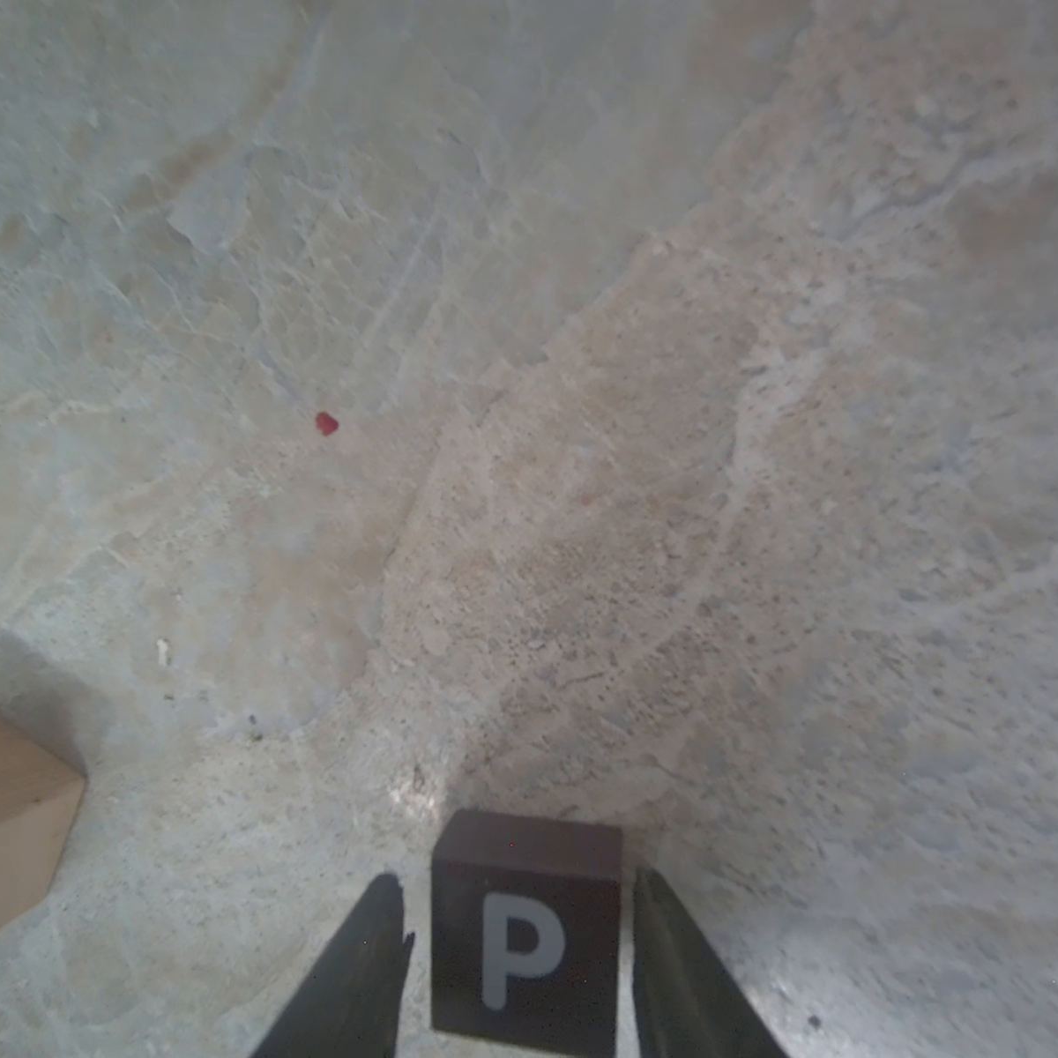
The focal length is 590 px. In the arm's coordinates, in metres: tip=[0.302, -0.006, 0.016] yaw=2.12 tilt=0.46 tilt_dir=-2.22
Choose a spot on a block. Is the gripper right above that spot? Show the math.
Block: pixel (525, 879)
Where the gripper would land: (522, 891)
Error right in the image ≈ 0.002 m
Error up in the image ≈ 0.009 m
Image right, in the arm's axes = (cos(yaw), sin(yaw)) = (cos(2.12), sin(2.12)) = (-0.522, 0.853)
Image up, in the arm's axes = (-sin(yaw), cos(yaw)) = (-0.853, -0.522)
Move = error right × image right + error up × image up = 0.002 × (-0.522, 0.853) + 0.009 × (-0.853, -0.522) = (-0.009, -0.003) m
New position = tip + move = (0.302, -0.006) + (-0.009, -0.003) = (0.293, -0.009) m
Distance to move = √((-0.009)² + (-0.003)²) = 0.009 m
Lined up (within 0.02 m)? 0.009 < 0.02, so yes
